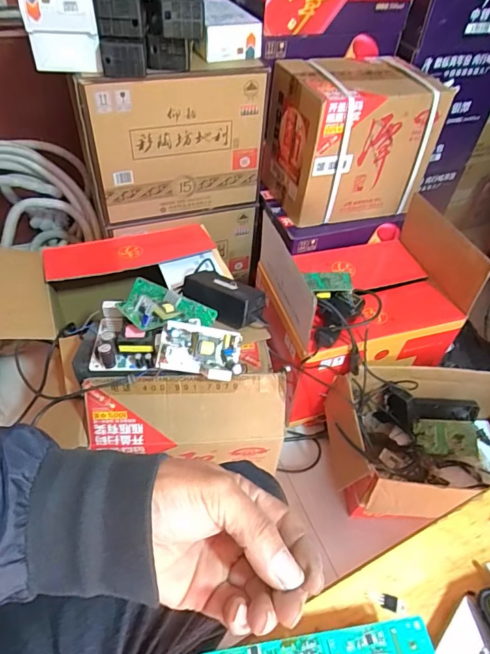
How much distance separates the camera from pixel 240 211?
112.8 cm

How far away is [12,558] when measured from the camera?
0.781 feet

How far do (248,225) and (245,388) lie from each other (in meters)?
0.61

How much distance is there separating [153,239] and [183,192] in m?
0.14

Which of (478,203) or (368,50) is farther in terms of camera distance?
(478,203)

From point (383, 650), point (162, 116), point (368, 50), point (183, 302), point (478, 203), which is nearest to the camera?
point (383, 650)

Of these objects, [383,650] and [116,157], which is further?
[116,157]

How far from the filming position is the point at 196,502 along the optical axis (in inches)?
9.70

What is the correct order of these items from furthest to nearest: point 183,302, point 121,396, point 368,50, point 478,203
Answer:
1. point 478,203
2. point 368,50
3. point 183,302
4. point 121,396

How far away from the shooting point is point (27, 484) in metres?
0.25

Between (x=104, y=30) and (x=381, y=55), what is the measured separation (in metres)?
0.62

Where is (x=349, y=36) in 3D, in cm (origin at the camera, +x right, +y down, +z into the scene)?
(23.0, -64.2, 97.5)

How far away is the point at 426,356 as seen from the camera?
98.7cm

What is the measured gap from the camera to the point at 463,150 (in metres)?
1.25

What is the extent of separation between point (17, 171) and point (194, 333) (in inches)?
34.67

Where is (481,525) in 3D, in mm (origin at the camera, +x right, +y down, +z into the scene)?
(202, 169, 376)

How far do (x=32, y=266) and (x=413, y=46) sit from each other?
0.96 meters

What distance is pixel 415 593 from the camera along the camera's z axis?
338 millimetres

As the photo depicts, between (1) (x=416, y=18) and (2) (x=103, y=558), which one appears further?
(1) (x=416, y=18)

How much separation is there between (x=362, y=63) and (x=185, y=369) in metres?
0.79

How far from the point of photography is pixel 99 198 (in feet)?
3.24

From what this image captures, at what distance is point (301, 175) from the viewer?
95.7cm

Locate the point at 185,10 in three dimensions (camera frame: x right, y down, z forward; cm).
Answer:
(-10.2, -54.9, 76.5)
